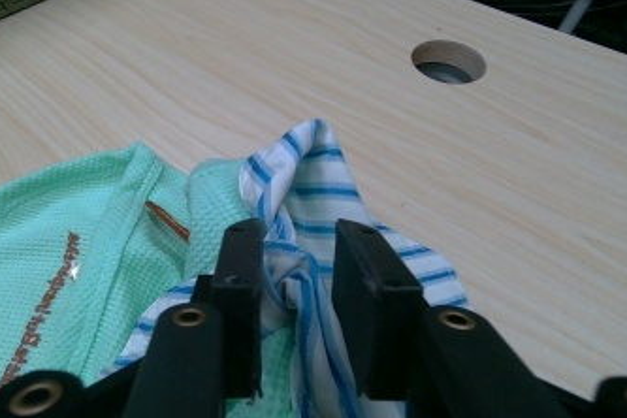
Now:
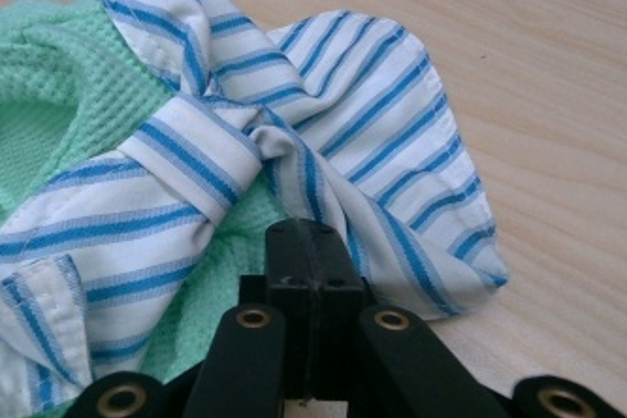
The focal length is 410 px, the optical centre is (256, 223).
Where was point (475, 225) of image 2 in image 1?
hidden
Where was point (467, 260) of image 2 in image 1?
hidden
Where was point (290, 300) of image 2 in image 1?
on the gripper
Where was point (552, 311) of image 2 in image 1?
hidden
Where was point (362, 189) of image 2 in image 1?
hidden
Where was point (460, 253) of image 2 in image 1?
hidden
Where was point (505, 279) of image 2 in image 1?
hidden
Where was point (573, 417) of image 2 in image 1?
on the gripper
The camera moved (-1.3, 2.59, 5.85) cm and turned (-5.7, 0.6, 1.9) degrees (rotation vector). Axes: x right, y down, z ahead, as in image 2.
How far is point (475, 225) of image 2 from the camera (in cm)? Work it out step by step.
Match in image 1: hidden, so can't triangulate
Depth ≈ 11.0 cm
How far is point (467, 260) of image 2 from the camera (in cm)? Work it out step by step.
Match in image 1: hidden, so can't triangulate
Depth ≈ 9.6 cm
